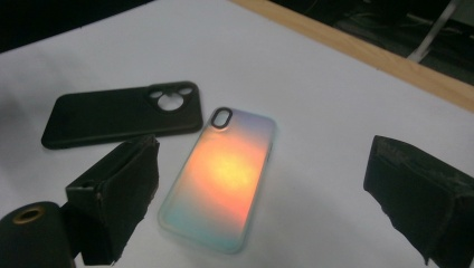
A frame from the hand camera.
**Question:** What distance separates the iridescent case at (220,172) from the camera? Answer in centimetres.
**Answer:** 23.5 centimetres

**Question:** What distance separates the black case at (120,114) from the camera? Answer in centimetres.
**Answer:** 26.6 centimetres

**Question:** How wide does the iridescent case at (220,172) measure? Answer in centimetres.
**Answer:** 7.4 centimetres

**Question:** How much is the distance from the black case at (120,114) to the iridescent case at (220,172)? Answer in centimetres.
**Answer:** 13.1 centimetres

